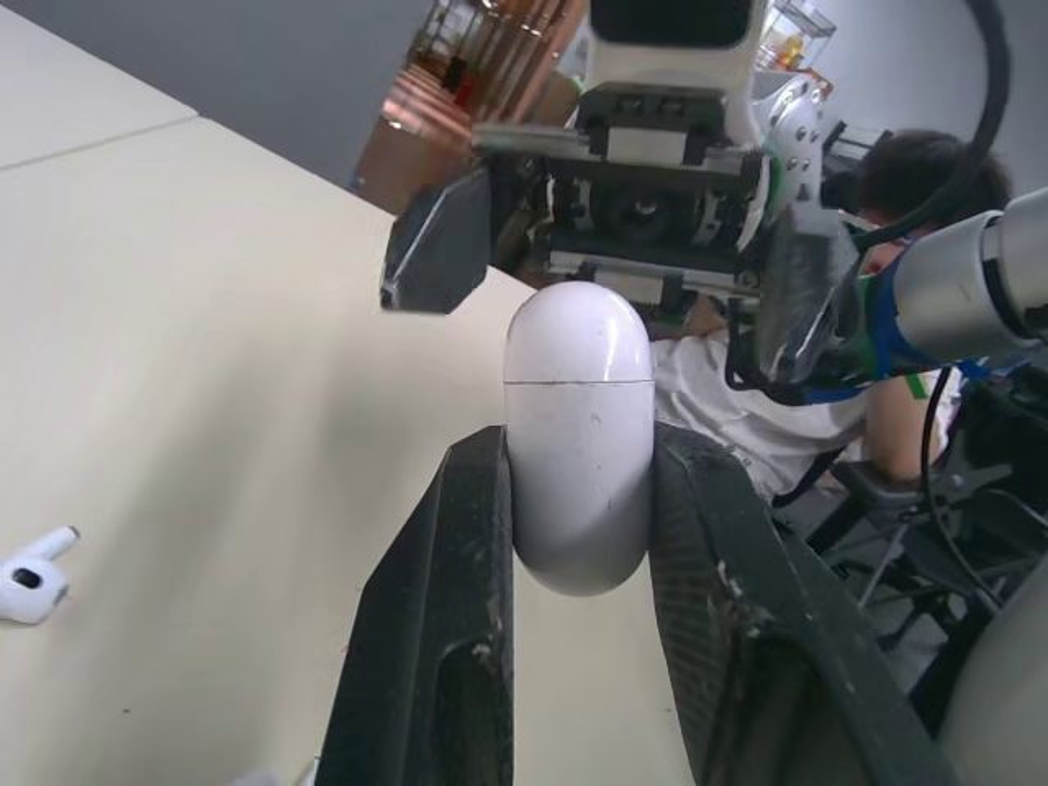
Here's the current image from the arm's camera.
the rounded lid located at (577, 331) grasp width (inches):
0.7
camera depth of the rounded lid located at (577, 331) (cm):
8.5
